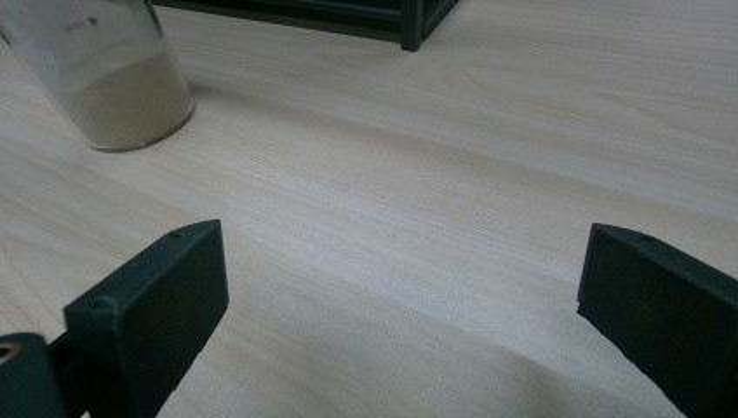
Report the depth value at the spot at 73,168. 0.250 metres.
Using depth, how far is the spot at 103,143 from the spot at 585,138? 0.309 metres.
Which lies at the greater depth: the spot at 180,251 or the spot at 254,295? The spot at 254,295.
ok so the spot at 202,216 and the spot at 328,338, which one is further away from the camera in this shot The spot at 202,216.
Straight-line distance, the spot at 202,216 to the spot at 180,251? 0.145 metres.
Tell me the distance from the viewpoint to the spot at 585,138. 0.224 metres.
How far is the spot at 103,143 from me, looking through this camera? 0.253 metres.
